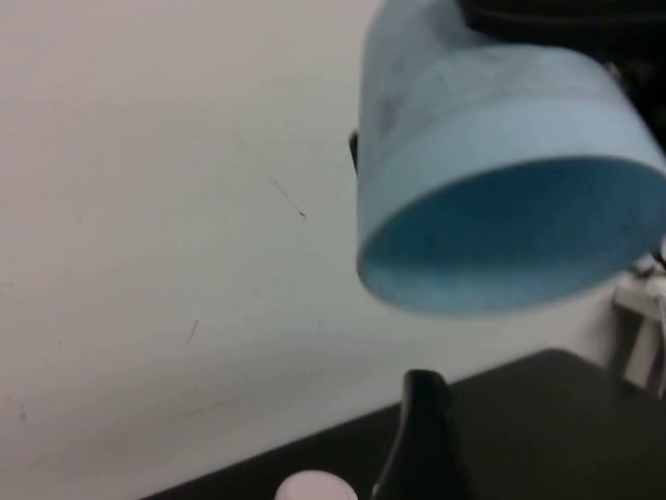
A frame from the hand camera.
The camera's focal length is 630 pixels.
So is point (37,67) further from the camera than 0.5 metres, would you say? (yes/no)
no
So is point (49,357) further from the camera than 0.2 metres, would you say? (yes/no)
yes
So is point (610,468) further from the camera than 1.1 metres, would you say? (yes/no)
no
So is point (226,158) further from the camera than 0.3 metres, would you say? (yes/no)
yes
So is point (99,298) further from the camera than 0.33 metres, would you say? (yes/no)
yes
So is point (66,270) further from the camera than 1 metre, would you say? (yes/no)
no
